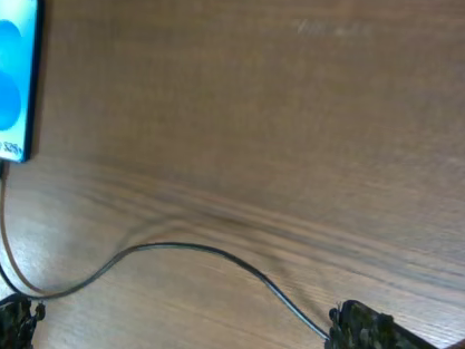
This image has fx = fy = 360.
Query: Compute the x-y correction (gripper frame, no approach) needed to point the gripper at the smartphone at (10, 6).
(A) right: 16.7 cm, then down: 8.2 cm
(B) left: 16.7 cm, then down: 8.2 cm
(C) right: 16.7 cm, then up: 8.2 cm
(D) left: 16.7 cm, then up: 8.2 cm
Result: D
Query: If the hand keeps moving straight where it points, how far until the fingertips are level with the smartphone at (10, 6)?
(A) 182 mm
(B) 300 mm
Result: B
